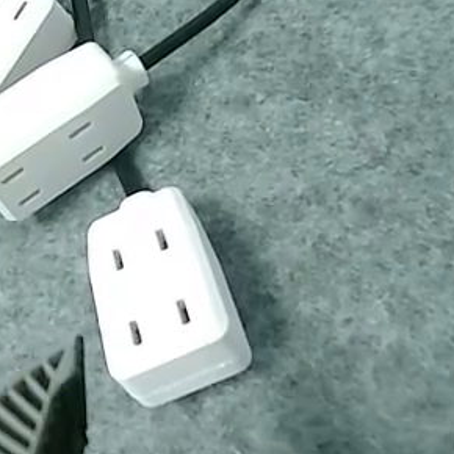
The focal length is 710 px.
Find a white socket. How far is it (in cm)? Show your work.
Location: (166, 295)
Endpoints: (123, 201), (191, 392)
Span in pixels = √((191 - 123)² + (392 - 201)²) = 203 px
Real span ≈ 4.8 cm
Distance from the camera = focal length · real span / span in pixels = 710 · 4.8 / 203 = 16.8 cm
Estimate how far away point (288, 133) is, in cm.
18.3
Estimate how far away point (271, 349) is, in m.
0.16
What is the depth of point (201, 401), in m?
0.16
